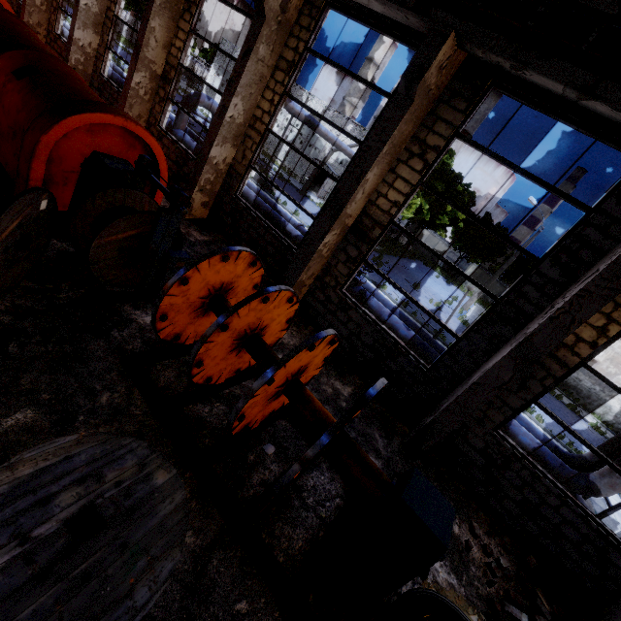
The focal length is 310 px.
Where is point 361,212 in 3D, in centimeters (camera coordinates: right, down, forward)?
(121, -231, 737)

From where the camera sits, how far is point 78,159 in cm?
593

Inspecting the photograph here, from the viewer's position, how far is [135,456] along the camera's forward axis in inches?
117

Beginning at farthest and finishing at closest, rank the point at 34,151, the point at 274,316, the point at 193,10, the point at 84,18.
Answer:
1. the point at 84,18
2. the point at 193,10
3. the point at 34,151
4. the point at 274,316

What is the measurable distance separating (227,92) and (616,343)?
28827 mm

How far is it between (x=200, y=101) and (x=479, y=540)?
1893 centimetres

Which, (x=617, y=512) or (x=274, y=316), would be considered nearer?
(x=274, y=316)

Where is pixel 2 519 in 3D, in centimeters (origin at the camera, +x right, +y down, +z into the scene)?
(-217, 147, 219)

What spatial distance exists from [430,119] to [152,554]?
26.2 ft

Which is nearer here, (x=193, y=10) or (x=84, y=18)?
(x=193, y=10)

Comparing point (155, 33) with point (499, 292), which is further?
point (499, 292)

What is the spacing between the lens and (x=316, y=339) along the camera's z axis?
3.74 m

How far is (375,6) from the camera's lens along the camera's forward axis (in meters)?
6.12

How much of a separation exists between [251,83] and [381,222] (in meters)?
5.09

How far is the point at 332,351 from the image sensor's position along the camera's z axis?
495cm

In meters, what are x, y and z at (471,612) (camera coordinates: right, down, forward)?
(2.32, 4.37, 4.49)

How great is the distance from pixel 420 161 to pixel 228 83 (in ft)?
17.7

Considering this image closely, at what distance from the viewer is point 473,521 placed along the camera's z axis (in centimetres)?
610

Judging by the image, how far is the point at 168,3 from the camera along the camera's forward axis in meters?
9.36

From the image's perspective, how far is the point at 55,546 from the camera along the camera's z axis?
7.32ft

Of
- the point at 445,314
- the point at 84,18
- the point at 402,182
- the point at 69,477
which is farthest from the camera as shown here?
the point at 445,314

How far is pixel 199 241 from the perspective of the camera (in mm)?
8891

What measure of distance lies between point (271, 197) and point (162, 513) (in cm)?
2027
